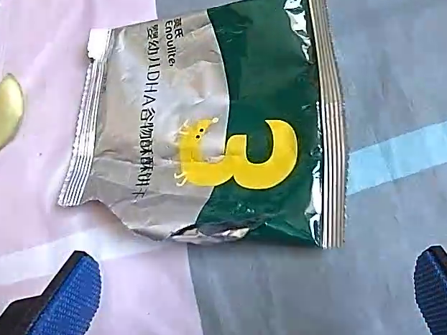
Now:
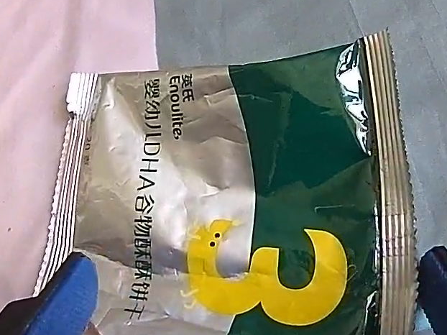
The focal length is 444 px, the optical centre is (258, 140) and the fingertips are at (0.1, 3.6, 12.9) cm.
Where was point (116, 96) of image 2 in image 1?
[126, 41]
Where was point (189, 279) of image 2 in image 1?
[180, 165]
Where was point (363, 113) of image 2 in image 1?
[306, 34]
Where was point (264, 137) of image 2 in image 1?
[234, 57]
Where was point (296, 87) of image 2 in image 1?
[256, 19]
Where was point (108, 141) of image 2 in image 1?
[119, 74]
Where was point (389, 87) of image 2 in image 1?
[323, 15]
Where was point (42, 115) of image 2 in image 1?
[67, 64]
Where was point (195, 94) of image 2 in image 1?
[184, 32]
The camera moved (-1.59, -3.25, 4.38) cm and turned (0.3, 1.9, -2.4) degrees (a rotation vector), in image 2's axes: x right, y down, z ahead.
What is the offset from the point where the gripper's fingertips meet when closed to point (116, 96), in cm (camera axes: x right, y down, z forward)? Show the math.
In image 1: (126, 41)
Lens distortion: too large to triangulate
Depth ≈ 15.4 cm
Right of the camera ≈ -5.1 cm
Down from the camera ≈ -1.6 cm
From the fingertips = (right, down, depth) - fingertips = (-5.1, -1.6, 15.4) - (0.1, 3.6, 12.9) = (-5.2, -5.2, 2.5) cm
Between the fingers? no
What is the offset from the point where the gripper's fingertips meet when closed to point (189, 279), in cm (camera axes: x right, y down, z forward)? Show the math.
In image 1: (180, 165)
Lens distortion: small
Corrected for the turn = (180, 165) rotated by (-0.3, -1.9, 2.4) degrees = (164, 164)
Parallax in y = 164 - 279 = -115 px
Pixels from centre = 164 - 140 = 24 px
Depth = (focal length * move down - pixels from centre * move ahead) / parallax = (444 * (-3.25) - 24 * 4.38) / (-115) = (-1443 - 105.12) / (-115) = -1548.12 / (-115) = 13.5 cm
Right of the camera ≈ -2.2 cm
Down from the camera ≈ 4.4 cm
From the fingertips = (right, down, depth) - fingertips = (-2.2, 4.4, 13.5) - (0.1, 3.6, 12.9) = (-2.3, 0.8, 0.6) cm
Between the fingers? maybe
